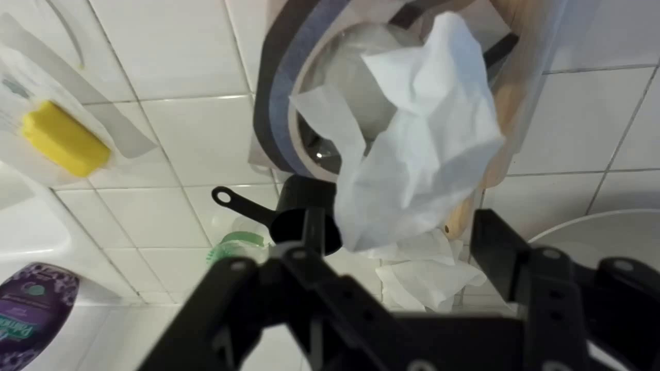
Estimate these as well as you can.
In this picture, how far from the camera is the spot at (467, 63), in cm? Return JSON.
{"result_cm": 13.8}
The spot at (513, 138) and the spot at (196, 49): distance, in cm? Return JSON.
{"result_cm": 27.0}
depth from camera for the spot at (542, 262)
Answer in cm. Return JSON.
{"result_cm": 11.8}
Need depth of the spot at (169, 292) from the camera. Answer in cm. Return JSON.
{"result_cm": 59.2}
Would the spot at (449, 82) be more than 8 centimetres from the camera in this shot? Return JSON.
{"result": true}
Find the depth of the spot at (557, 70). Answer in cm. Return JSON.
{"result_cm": 31.1}
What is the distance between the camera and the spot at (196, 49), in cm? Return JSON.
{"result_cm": 32.1}
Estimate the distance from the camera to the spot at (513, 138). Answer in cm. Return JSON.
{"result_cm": 29.5}
